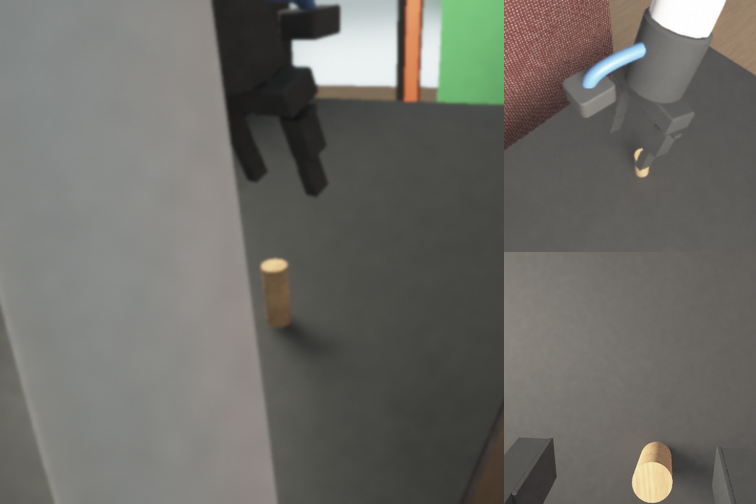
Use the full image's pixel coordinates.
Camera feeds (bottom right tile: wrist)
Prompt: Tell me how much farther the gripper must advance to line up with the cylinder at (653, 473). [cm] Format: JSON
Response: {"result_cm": 5.7}

